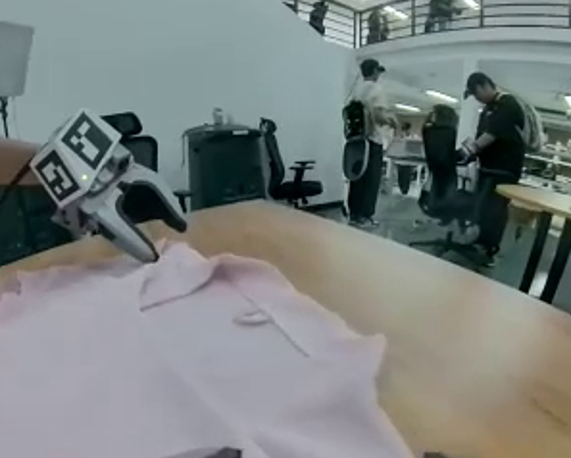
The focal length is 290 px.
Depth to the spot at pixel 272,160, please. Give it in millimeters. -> 3266 millimeters.
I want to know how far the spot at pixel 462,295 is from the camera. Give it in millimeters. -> 266 millimeters.
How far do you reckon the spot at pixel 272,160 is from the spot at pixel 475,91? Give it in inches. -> 82.3 inches.
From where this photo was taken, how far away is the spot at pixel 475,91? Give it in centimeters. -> 221.1 centimeters.
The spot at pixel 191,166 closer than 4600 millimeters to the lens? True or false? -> True.
